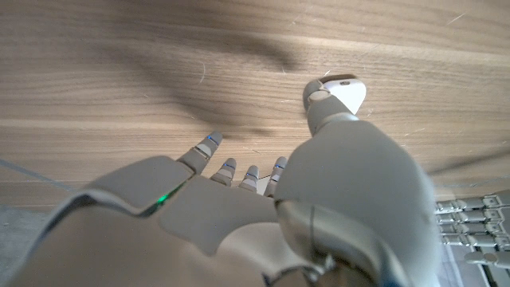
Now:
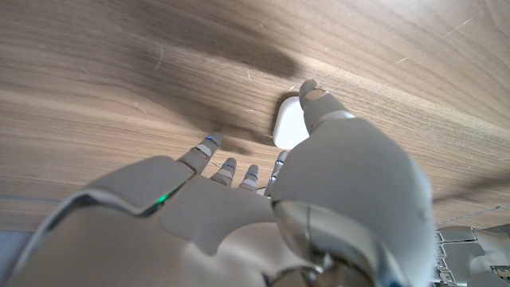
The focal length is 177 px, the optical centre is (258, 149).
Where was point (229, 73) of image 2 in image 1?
[265, 72]
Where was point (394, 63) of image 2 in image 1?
[445, 24]
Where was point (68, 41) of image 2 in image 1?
[133, 76]
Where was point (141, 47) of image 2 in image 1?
[188, 67]
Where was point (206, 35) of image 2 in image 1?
[243, 44]
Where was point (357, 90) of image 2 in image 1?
[399, 61]
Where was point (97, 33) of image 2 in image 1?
[154, 64]
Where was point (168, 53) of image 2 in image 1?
[210, 67]
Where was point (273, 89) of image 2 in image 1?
[308, 78]
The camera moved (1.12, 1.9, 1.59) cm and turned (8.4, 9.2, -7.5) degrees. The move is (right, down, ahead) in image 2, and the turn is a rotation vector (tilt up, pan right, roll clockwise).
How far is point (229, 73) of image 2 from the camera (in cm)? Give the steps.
Same point in image 1: (265, 72)
Lens distortion: small, but non-square pixels can throw off triangulation
Depth ≈ 14.8 cm
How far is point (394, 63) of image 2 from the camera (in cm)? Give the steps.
Same point in image 1: (445, 24)
Lens distortion: small, but non-square pixels can throw off triangulation
Depth ≈ 14.5 cm
